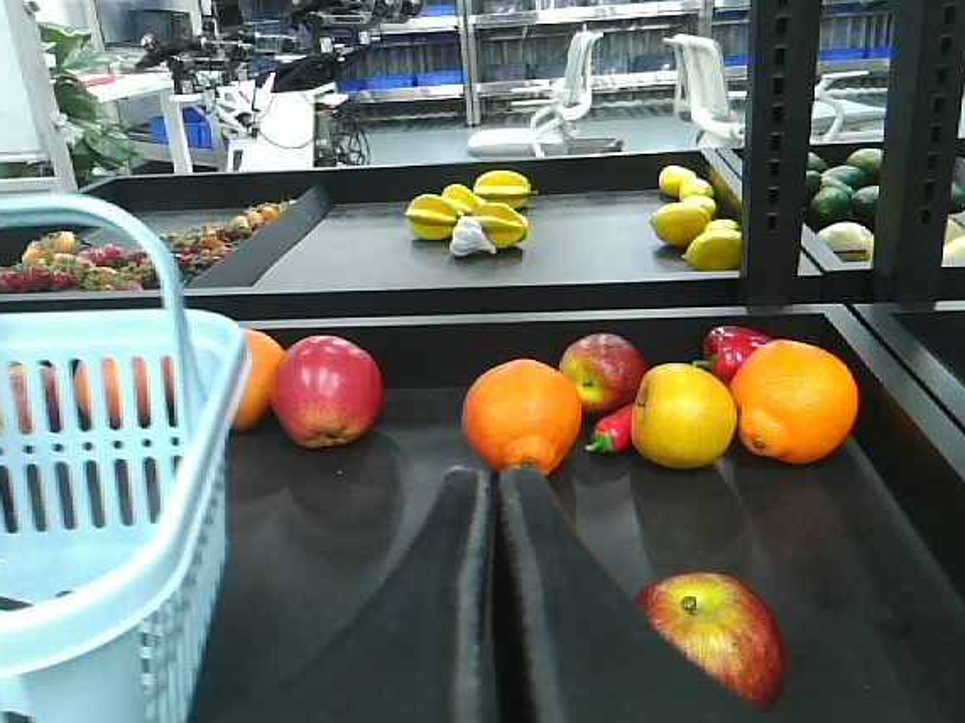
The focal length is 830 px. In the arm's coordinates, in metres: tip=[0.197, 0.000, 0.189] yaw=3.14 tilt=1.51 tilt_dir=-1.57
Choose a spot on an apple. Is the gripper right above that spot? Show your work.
Apple: at (714, 632)
Going straight down, the gripper lands: below the image
Error right in the image ~ 0.094 m
Error up in the image ~ 0.206 m
Image right, in the arm's axes = (cos(yaw), sin(yaw)) = (cos(3.14), sin(3.14)) = (-1.000, 0.002)
Image up, in the arm's axes = (-sin(yaw), cos(yaw)) = (-0.002, -1.000)
Move = error right * image right + error up * image up = 0.094 * (-1.000, 0.002) + 0.206 * (-0.002, -1.000) = (-0.094, -0.206) m
New position = tip + move = (0.197, 0.000) + (-0.094, -0.206) = (0.103, -0.206) m
Distance to move = sqrt((-0.094)**2 + (-0.206)**2) = 0.226 m
Lined up (within 0.02 m)? 0.226 >= 0.02, so no
